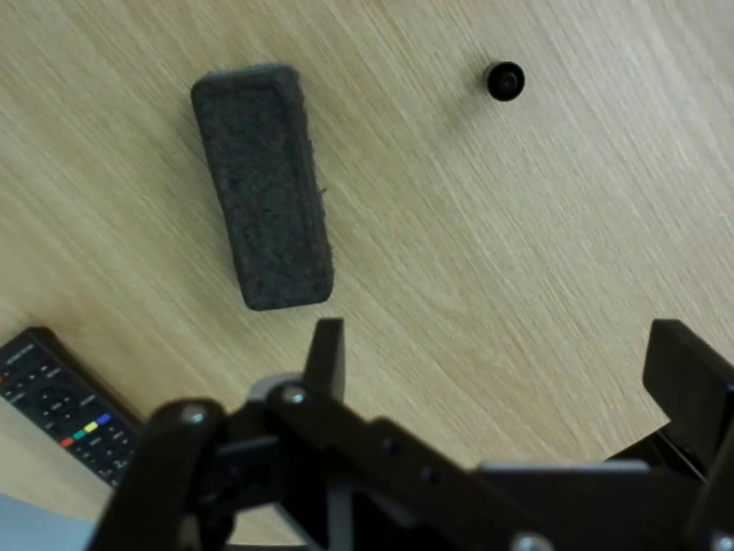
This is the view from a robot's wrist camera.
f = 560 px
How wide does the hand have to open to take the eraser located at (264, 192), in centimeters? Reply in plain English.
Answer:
The estimated width of the eraser located at (264, 192) is 5.1 cm.
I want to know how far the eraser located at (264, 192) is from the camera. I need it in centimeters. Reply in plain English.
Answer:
From the viewpoint of this photo, the eraser located at (264, 192) is 29.0 cm away.
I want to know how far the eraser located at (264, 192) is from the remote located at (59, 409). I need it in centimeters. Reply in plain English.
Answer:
Between the eraser located at (264, 192) and the remote located at (59, 409), the distance is 19.9 cm.
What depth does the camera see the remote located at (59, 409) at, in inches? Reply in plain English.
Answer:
Relative to the camera, the remote located at (59, 409) sits at a depth of 13.8 in.
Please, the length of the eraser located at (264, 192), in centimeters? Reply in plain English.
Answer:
The actual length of the eraser located at (264, 192) is close to 12.7 cm.
